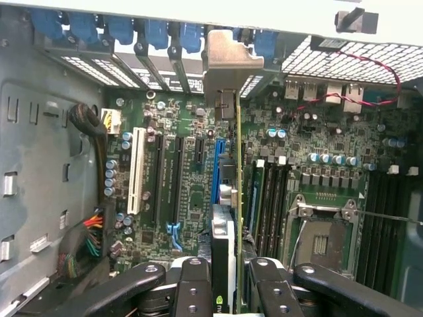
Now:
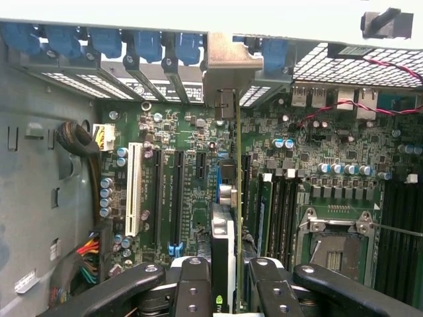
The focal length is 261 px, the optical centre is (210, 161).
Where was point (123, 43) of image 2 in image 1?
[134, 32]
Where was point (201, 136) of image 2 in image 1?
[200, 124]
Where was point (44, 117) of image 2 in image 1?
[60, 97]
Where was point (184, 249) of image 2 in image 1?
[181, 229]
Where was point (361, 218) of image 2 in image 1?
[346, 206]
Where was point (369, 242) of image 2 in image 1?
[353, 228]
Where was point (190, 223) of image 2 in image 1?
[187, 205]
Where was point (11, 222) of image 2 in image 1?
[29, 188]
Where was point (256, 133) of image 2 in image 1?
[251, 123]
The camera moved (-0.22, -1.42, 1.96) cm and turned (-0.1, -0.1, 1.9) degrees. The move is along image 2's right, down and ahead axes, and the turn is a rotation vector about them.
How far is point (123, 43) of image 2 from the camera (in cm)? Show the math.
Same point in image 1: (134, 32)
Lens distortion: small
With the camera's turn undone = (134, 32) rotated by (0.1, 0.1, -1.9) degrees = (130, 34)
Disparity in y = 34 − 43 = -9 px, too small to triangulate
Depth ≈ 13.2 cm
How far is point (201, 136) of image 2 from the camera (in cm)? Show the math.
Same point in image 1: (200, 124)
Lens distortion: small
With the camera's turn undone = (200, 124) rotated by (0.1, 0.1, -1.9) degrees = (199, 124)
Disparity in y = 124 − 136 = -12 px
Pixels from centre = 124 − 161 = -37 px
Depth = (focal length × move down − pixels from centre × move ahead) / disparity = (261 × (-1.42) − (-37) × 1.96) / (-12) = (-370.62 − (-72.52)) / (-12) = -298.1 / (-12) = 24.8 cm
